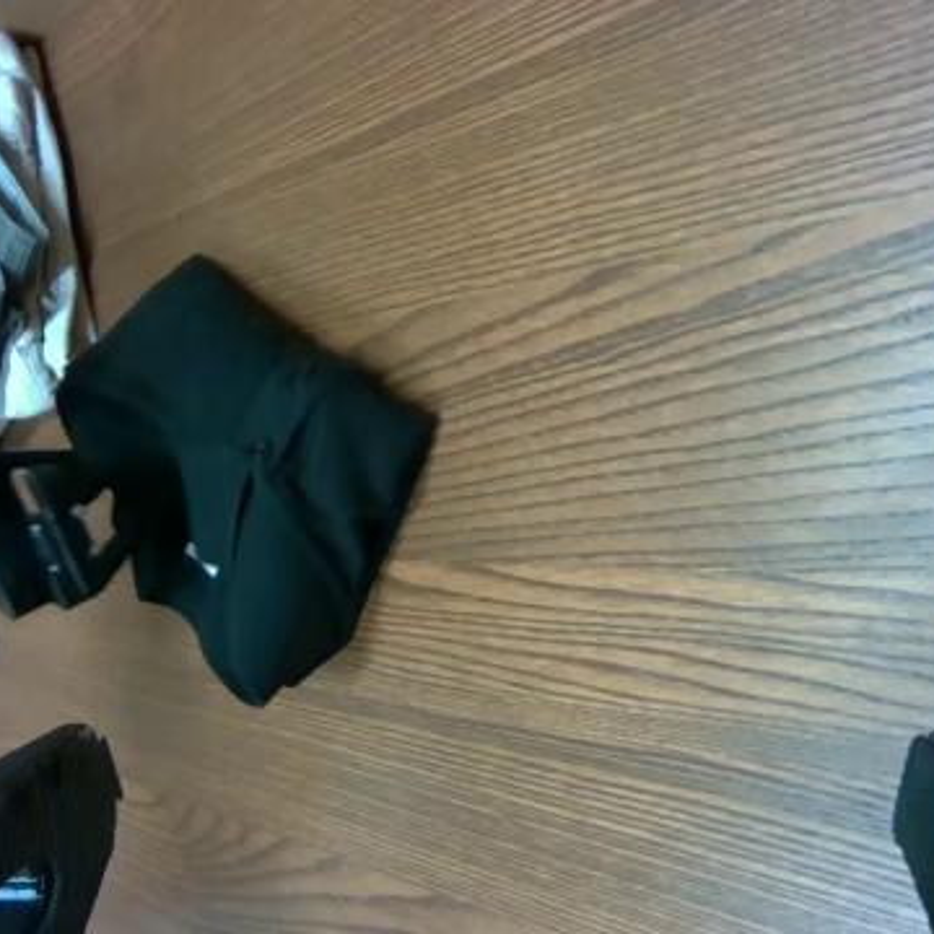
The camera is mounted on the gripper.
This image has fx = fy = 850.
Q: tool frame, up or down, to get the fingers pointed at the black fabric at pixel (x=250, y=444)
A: Down.
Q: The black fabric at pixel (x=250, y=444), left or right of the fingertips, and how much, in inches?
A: Left 4.9 in.
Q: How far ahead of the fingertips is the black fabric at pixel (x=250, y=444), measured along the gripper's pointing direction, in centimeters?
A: 29.6 cm.
